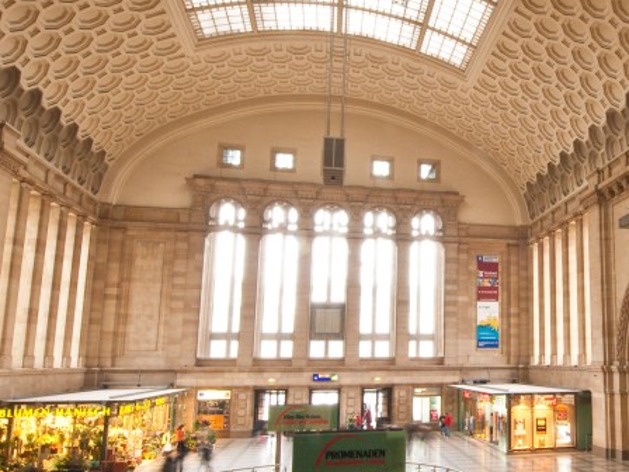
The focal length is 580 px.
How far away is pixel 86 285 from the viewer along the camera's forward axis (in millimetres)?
31093

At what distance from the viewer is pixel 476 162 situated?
33.8m

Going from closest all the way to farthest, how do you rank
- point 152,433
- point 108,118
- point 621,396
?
point 621,396 < point 152,433 < point 108,118

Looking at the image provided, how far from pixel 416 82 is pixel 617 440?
2009cm

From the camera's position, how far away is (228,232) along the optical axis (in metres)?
33.0

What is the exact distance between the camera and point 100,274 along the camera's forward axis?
31.9 metres

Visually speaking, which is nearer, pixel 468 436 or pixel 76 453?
pixel 76 453

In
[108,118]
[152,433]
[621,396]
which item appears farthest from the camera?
[108,118]

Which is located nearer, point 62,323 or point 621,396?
point 621,396

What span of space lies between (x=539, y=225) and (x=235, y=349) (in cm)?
1790

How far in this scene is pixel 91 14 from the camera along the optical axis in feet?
78.6

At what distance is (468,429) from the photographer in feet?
94.0

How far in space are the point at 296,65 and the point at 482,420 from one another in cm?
2035

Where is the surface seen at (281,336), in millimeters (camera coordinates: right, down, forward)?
(-1559, 5507, 32136)

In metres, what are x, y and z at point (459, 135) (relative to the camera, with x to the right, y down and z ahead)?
(8.67, -5.85, 33.75)

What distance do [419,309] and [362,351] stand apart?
13.1 ft

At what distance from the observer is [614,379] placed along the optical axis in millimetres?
20866

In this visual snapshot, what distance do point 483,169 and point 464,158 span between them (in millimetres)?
1350

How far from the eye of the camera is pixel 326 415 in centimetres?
1373

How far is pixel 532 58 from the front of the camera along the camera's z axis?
79.1ft

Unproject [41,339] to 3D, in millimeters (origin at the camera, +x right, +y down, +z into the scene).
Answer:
(-11039, 4443, 26692)

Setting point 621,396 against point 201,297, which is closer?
point 621,396

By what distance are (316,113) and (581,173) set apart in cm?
1548
